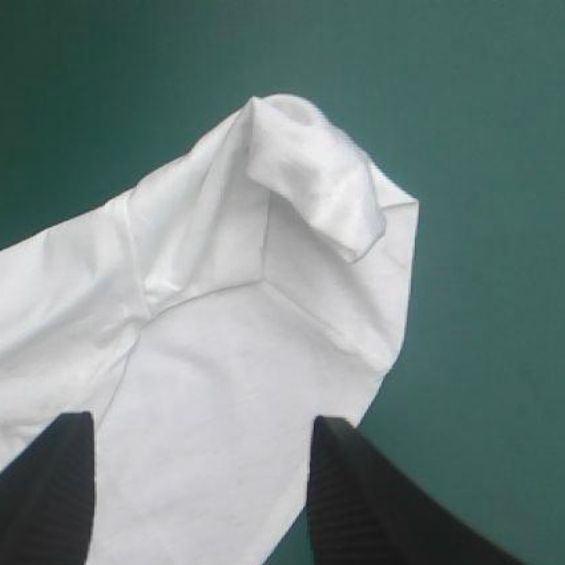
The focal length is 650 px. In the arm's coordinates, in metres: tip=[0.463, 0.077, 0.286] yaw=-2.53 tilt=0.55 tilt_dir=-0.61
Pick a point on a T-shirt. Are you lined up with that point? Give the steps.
T-shirt: at (217, 309)
Where the gripper would land: (277, 418)
Error right in the image ≈ -0.029 m
Error up in the image ≈ 0.052 m
Image right, in the arm's axes = (cos(yaw), sin(yaw)) = (cos(-2.53), sin(-2.53)) = (-0.819, -0.574)
Image up, in the arm's axes = (-sin(yaw), cos(yaw)) = (0.574, -0.819)
Move = error right × image right + error up × image up = -0.029 × (-0.819, -0.574) + 0.052 × (0.574, -0.819) = (0.054, -0.026) m
Target = tip + move = (0.463, 0.077) + (0.054, -0.026) = (0.517, 0.051) m
Length of the move = √(0.054² + (-0.026)²) = 0.060 m
Lined up (within 0.02 m)? 0.060 ≥ 0.02, so no
